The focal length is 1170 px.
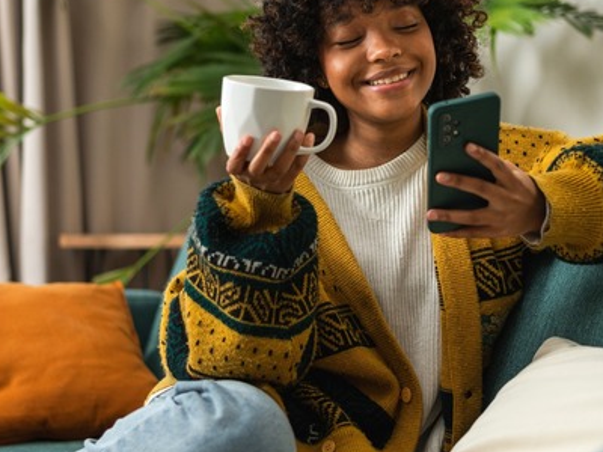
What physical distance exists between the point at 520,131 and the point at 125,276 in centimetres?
162

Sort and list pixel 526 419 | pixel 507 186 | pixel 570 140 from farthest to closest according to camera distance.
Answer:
pixel 570 140 > pixel 507 186 > pixel 526 419

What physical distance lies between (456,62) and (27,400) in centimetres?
91

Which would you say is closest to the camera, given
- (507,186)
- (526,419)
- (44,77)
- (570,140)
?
(526,419)

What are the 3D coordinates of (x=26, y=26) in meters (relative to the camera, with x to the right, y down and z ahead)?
(-0.71, -0.52, 3.01)

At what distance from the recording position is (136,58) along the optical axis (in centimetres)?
322

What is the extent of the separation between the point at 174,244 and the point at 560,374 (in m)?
1.97

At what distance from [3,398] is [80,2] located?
59.1 inches

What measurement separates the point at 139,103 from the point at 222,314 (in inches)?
74.7

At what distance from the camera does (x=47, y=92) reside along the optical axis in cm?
310

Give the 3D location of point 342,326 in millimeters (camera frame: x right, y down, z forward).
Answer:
(50, 121, 1415)

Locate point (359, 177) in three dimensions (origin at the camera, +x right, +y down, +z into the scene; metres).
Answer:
(0.08, -0.07, 1.55)

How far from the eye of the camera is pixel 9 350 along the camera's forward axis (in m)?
2.02

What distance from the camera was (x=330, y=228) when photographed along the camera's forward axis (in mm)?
1481

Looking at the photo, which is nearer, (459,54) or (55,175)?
(459,54)

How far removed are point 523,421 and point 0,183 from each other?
7.34ft

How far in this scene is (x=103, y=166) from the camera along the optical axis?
3186mm

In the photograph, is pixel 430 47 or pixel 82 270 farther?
pixel 82 270

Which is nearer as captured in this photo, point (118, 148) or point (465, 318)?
point (465, 318)

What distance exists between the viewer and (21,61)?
10.1ft

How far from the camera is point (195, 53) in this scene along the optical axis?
9.66 ft

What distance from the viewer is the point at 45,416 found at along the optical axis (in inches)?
77.3

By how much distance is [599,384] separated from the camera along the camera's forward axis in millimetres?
1047
